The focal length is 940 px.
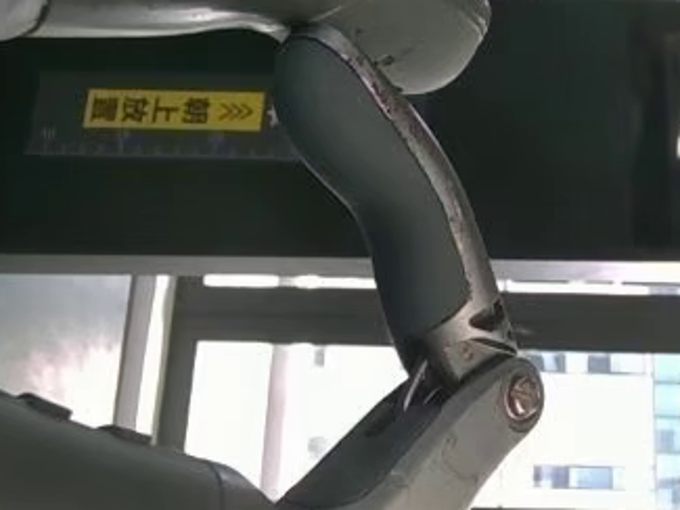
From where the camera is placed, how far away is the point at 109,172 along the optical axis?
46.9cm

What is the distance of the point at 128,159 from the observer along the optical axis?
46.8 cm

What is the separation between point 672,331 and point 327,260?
88.35 inches

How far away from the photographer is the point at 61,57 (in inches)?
19.15

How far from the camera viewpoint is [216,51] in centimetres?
47.5

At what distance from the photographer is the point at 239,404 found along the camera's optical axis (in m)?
2.625

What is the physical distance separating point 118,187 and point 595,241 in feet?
0.742

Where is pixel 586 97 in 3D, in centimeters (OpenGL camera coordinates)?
(11.8, 7.5, -43.6)

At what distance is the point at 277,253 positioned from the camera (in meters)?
0.443

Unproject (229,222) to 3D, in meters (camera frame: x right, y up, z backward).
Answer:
(-0.049, 0.015, -0.451)

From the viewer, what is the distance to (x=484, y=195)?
0.431 m

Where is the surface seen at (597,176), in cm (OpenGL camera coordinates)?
(12.0, 3.7, -42.4)

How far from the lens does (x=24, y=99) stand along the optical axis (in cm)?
48.5

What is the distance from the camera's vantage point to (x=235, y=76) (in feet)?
1.539
